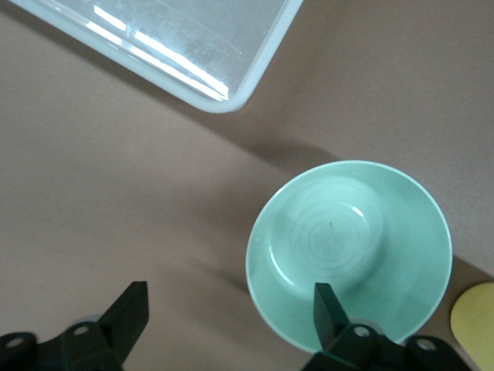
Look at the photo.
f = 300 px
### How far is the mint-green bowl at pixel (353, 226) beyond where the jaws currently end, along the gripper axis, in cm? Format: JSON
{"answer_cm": 5.6}

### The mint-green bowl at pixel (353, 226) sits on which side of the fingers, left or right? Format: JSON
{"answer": "right"}

